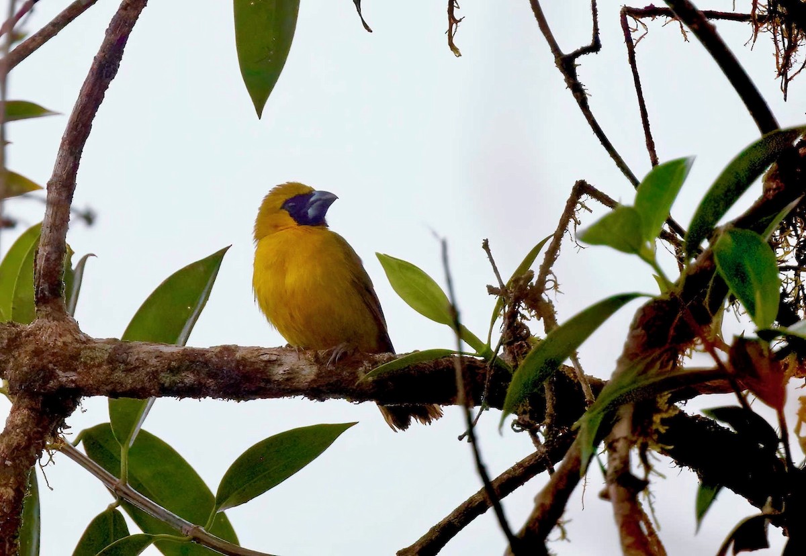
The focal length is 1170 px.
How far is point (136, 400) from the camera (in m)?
0.949
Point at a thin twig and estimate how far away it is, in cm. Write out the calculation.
Location: (467, 411)
Edge pixels: (440, 242), (516, 553)
Size in the image = √((516 − 440)² + (553 − 242)²) = 320 px
Actual size ≈ 17.5 cm
Depth = focal length × actual size / size in the image = 1170 × 17.5 / 320 = 64.0 cm
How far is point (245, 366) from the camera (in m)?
0.938
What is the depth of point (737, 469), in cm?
87.9
